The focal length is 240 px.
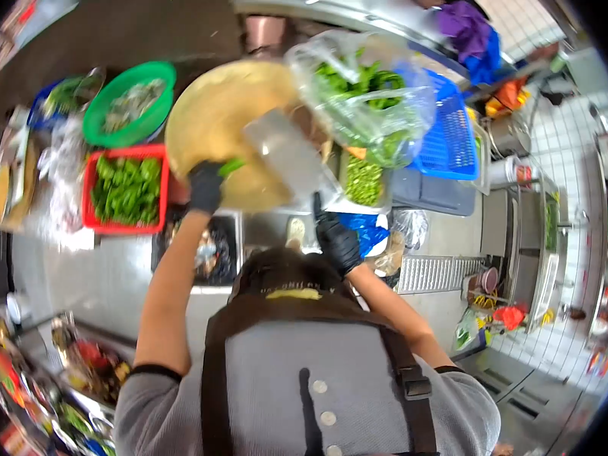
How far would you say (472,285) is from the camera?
198.8 centimetres

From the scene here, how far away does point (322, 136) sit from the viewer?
56.1 cm

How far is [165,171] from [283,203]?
0.320 metres

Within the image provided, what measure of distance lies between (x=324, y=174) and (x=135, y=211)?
506 millimetres

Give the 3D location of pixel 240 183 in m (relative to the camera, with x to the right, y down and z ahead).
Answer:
(-0.151, -0.109, 0.544)

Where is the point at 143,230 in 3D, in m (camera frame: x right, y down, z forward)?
(-0.455, 0.004, 0.552)

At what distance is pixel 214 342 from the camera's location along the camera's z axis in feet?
0.716

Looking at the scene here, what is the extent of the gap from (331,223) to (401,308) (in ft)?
0.687

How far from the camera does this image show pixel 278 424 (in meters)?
0.130

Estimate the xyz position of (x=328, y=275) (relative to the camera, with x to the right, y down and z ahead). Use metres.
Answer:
(0.055, 0.105, 0.509)

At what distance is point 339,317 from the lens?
0.824ft

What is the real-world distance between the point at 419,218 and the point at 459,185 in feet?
2.647

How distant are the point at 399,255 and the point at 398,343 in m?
1.277

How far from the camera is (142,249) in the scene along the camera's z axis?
49.91 inches

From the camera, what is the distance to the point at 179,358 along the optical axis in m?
0.226

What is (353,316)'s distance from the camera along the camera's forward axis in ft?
0.842

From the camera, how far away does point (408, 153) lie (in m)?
0.554
